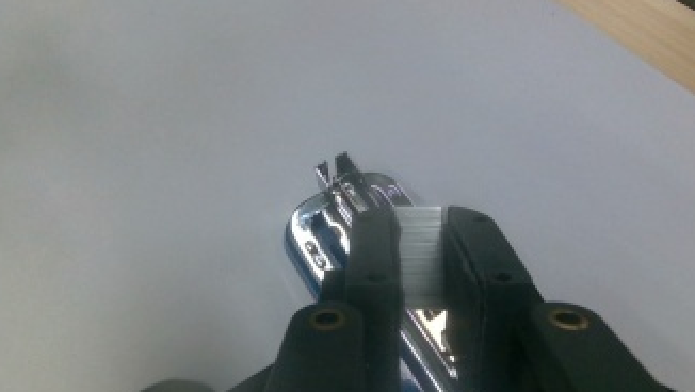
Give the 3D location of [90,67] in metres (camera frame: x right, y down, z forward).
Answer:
(-0.156, -0.078, 0.294)

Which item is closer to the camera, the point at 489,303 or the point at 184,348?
the point at 489,303

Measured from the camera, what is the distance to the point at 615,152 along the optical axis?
226 mm

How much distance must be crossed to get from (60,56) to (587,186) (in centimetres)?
31.7

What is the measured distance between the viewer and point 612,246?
7.77 inches

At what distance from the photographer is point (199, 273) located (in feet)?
0.678

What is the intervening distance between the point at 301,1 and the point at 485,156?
17.3cm

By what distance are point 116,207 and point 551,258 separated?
0.673 feet

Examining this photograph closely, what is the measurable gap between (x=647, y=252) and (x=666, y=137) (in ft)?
0.241

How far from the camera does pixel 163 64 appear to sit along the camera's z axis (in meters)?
0.290

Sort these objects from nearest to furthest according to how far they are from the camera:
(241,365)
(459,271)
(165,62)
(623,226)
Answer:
(459,271), (241,365), (623,226), (165,62)

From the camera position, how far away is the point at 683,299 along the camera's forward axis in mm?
181

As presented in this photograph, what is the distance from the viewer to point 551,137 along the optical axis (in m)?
0.235

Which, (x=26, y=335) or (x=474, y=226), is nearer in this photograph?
(x=474, y=226)

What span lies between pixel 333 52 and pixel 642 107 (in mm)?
178

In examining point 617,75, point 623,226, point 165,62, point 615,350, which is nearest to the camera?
point 615,350

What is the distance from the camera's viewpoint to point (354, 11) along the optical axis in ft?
1.009

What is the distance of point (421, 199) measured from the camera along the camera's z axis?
22.0 centimetres

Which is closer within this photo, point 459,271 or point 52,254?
point 459,271

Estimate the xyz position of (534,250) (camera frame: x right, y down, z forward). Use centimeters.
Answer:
(8.3, 2.4, 20.0)

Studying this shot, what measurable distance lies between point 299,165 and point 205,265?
67mm

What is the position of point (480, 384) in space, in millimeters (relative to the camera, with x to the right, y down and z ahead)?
(22, 31, 73)

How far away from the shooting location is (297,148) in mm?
244
